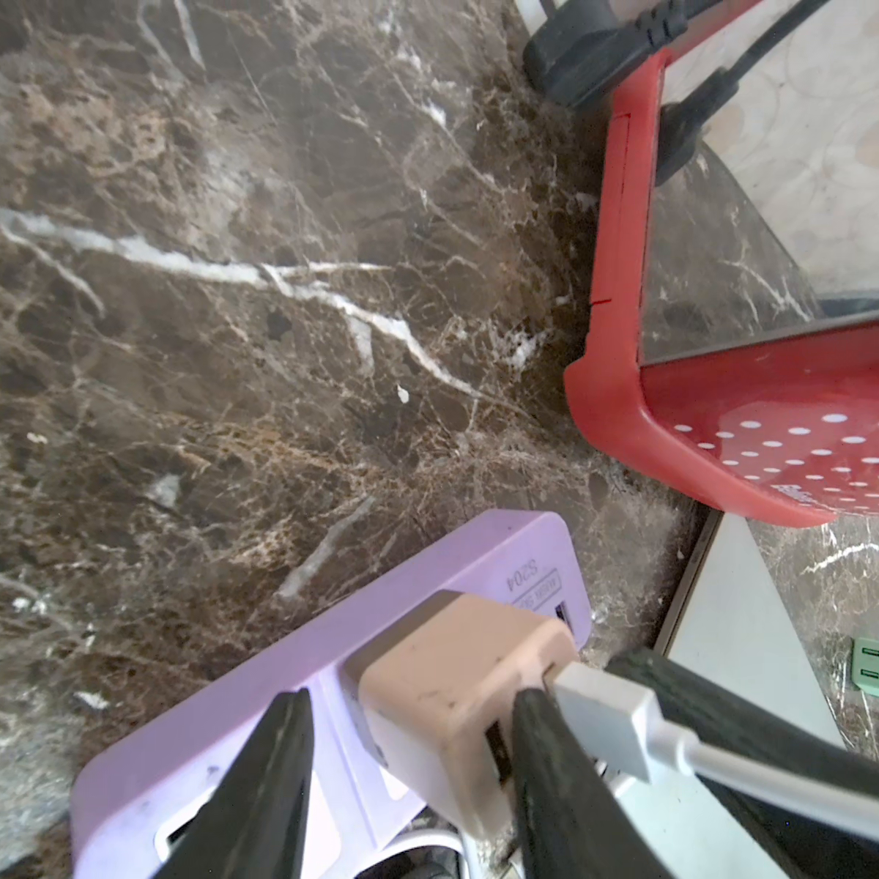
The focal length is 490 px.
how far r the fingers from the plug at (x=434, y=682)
0.012 m
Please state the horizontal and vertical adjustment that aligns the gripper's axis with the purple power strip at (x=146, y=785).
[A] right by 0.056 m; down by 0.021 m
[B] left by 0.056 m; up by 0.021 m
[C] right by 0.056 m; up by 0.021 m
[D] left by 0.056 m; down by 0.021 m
[D]
